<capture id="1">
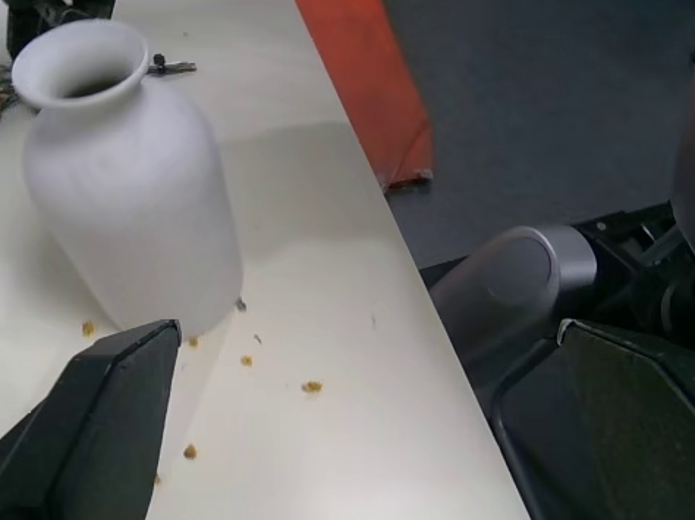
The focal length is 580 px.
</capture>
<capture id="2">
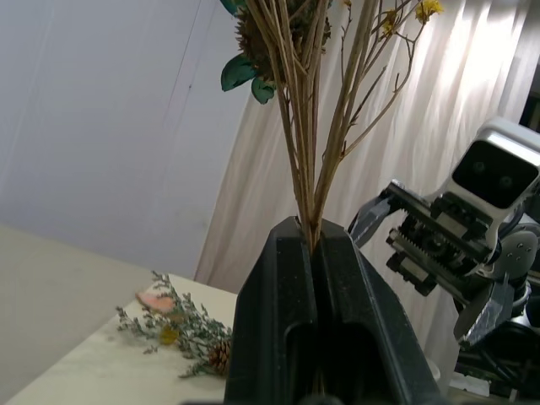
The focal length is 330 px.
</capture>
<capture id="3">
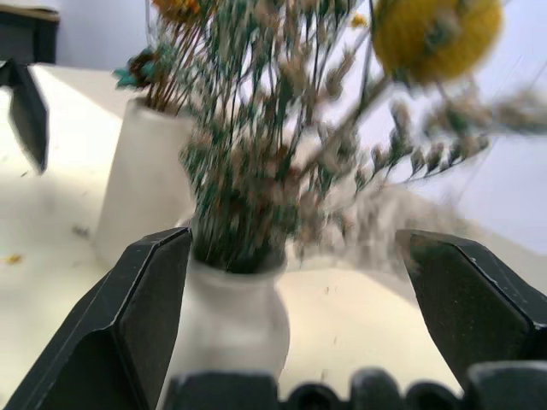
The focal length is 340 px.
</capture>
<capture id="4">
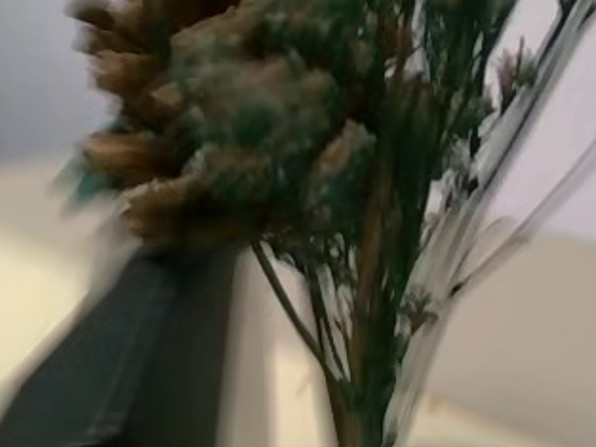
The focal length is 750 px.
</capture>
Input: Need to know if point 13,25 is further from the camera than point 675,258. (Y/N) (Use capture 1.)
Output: N
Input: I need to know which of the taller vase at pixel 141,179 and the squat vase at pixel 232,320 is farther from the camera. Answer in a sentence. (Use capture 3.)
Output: Of the taller vase at pixel 141,179 and the squat vase at pixel 232,320, the more remote from the camera is the taller vase.
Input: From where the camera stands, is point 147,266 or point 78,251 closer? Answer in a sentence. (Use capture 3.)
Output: Comparing point 147,266 and point 78,251, the smaller distance from the camera belongs to point 147,266.
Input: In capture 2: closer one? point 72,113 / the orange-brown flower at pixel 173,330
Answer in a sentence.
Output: Between point 72,113 and the orange-brown flower at pixel 173,330, the lens is nearest to the orange-brown flower at pixel 173,330.
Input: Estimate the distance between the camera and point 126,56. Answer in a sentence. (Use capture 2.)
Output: Point 126,56 has a depth from the camera of 34.3 inches.
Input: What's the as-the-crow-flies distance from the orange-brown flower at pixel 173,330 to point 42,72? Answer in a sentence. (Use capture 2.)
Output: Going straight from the orange-brown flower at pixel 173,330 to point 42,72 covers 24.7 inches.
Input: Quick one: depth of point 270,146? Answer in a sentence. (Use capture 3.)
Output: Point 270,146 sits 4.3 inches from the camera.
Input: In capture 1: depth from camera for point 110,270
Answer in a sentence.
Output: The scene depth at point 110,270 is 8.9 inches.
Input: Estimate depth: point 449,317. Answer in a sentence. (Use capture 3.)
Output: The camera sees point 449,317 at a depth of 3.1 inches.
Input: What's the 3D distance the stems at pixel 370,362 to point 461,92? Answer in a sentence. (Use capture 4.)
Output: distance from the stems at pixel 370,362 to point 461,92 is roughly 1.9 inches
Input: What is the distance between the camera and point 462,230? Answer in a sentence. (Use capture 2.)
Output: The photo places point 462,230 at a depth of 7.8 inches.
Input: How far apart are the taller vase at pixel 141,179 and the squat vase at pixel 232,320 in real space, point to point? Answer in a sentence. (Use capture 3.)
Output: As the crow flies, the taller vase at pixel 141,179 to the squat vase at pixel 232,320 is 6.0 inches.
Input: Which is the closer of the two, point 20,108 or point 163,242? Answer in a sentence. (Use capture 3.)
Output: Of point 20,108 and point 163,242, the lower depth value goes to point 163,242.
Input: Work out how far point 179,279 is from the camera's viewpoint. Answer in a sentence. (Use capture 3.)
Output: The scene depth at point 179,279 is 3.6 inches.
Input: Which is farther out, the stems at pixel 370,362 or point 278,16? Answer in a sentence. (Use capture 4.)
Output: Seen from the camera, of the stems at pixel 370,362 and point 278,16 the further one is the stems at pixel 370,362.
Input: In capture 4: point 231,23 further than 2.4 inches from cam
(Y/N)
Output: Y
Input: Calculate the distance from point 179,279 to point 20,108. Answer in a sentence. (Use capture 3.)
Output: The actual distance between point 179,279 and point 20,108 is close to 8.3 inches.
